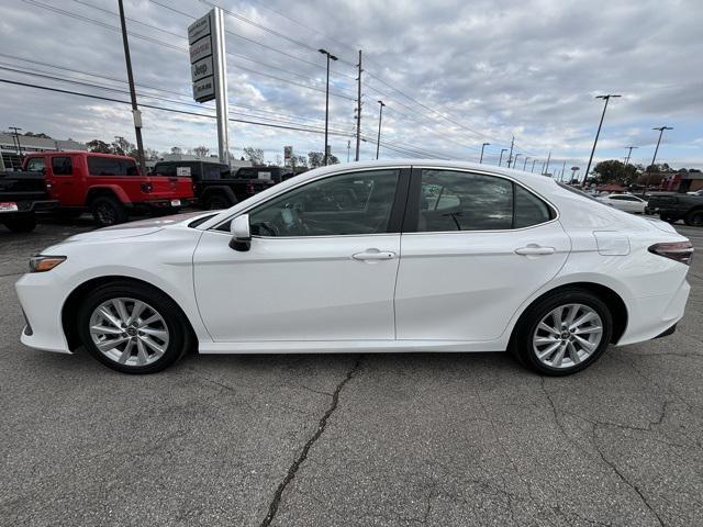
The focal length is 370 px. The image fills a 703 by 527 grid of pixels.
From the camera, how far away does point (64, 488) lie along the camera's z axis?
1783mm

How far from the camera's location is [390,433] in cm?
219

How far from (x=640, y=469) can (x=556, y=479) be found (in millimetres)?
489

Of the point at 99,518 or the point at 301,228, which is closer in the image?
the point at 99,518

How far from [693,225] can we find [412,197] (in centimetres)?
2072

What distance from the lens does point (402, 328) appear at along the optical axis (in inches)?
104

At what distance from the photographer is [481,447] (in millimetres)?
2090

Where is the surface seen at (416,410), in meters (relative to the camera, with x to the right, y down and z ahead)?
(0.43, 0.96, 2.40)

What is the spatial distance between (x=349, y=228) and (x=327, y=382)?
113 cm

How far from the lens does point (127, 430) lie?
7.13ft

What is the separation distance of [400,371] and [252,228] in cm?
154

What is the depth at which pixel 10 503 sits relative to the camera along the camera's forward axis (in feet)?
5.56

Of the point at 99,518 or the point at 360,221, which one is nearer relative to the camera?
the point at 99,518

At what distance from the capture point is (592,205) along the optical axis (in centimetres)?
267

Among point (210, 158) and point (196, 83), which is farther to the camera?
point (210, 158)

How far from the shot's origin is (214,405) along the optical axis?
7.91 feet

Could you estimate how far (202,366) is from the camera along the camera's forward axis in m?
2.85

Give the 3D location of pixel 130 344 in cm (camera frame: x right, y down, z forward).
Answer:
(-162, 59, 269)

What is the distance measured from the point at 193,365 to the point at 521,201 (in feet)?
9.04

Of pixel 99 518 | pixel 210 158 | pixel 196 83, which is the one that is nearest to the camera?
pixel 99 518

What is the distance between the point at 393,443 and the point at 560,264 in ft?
5.37

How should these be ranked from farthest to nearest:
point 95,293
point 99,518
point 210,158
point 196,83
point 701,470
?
point 210,158 > point 196,83 > point 95,293 > point 701,470 > point 99,518

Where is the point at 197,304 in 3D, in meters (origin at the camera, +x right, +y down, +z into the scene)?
(-1.08, 0.29, 2.56)
